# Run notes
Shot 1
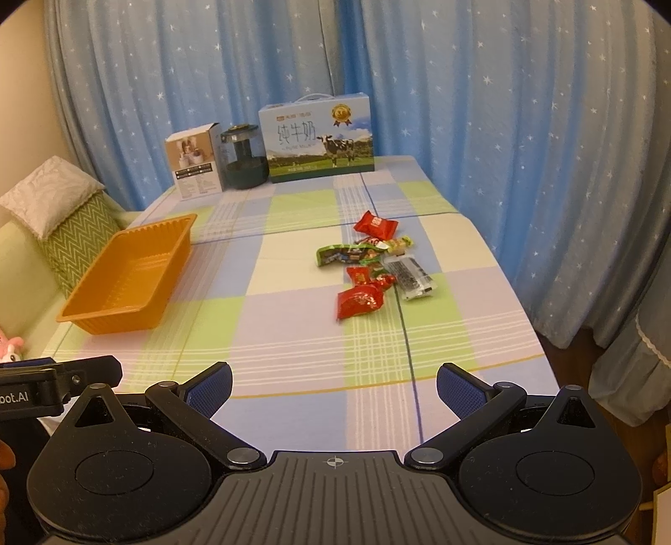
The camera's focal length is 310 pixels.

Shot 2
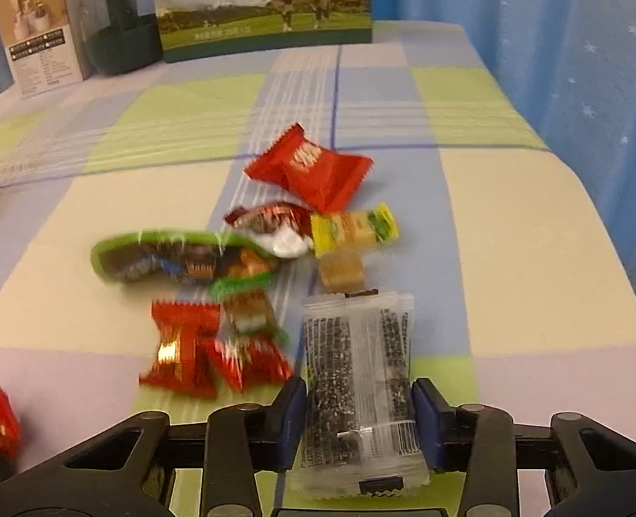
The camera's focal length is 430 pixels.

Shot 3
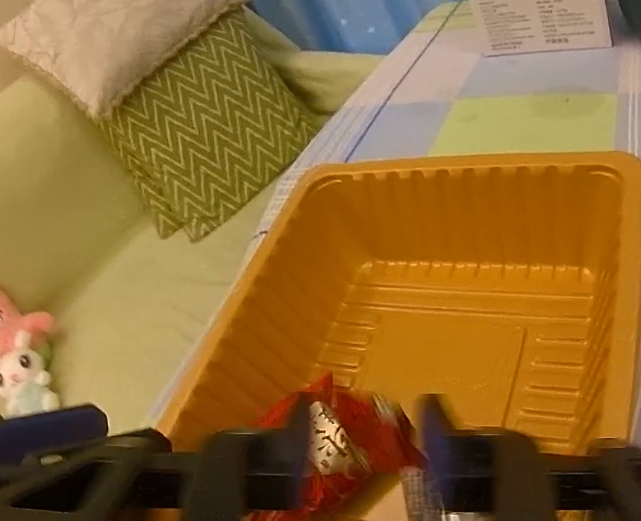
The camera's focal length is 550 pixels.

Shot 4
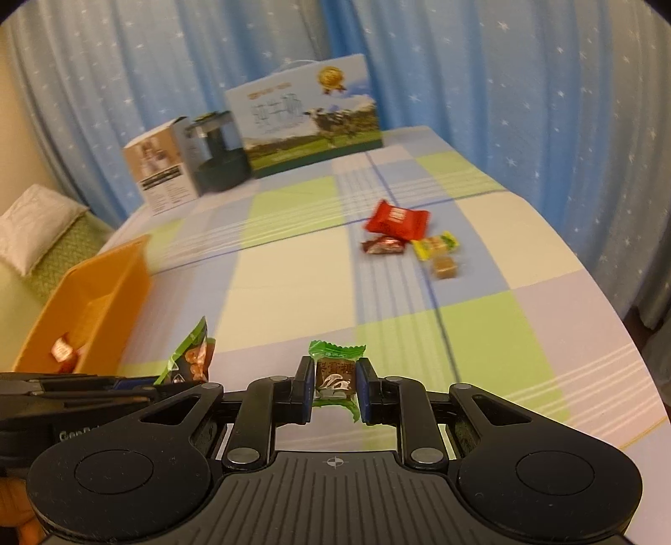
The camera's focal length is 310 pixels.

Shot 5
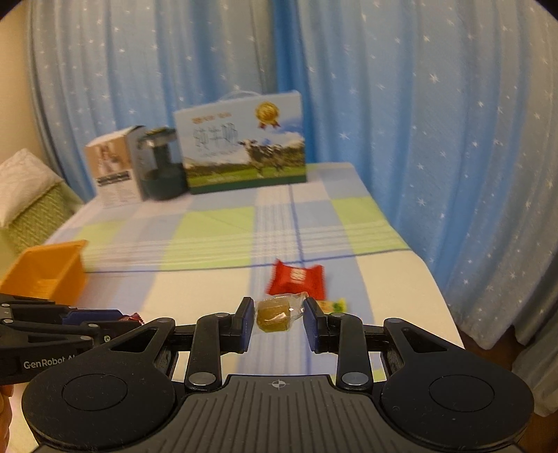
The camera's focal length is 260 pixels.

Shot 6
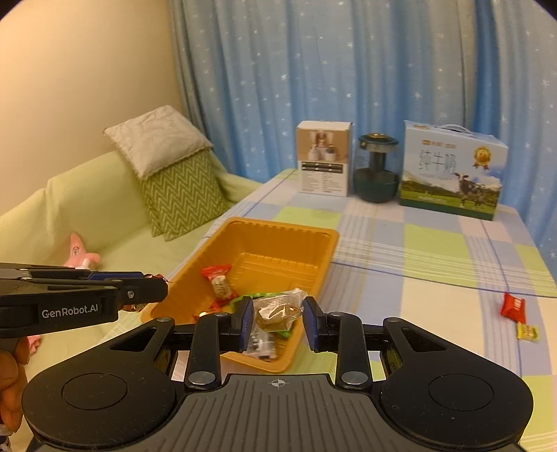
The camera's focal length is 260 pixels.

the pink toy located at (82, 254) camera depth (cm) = 101.0
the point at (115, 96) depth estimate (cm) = 109.4
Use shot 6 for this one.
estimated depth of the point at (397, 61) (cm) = 64.4
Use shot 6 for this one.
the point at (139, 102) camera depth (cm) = 123.0
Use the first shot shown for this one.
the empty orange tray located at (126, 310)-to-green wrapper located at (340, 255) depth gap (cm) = 11.3
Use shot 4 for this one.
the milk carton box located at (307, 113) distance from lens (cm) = 53.9
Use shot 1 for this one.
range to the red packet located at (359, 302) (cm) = 38.9
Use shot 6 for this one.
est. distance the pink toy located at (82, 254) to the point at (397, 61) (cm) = 154.1
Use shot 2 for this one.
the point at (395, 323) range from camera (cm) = 15.2
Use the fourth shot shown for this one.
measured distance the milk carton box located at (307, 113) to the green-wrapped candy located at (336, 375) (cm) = 55.6
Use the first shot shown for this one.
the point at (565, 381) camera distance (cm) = 103.2
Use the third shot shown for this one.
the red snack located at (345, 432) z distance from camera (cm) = 13.4
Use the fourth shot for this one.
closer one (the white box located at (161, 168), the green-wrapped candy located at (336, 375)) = green-wrapped candy
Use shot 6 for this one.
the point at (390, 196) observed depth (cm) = 61.4
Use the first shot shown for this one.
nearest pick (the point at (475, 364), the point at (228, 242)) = point at (475, 364)
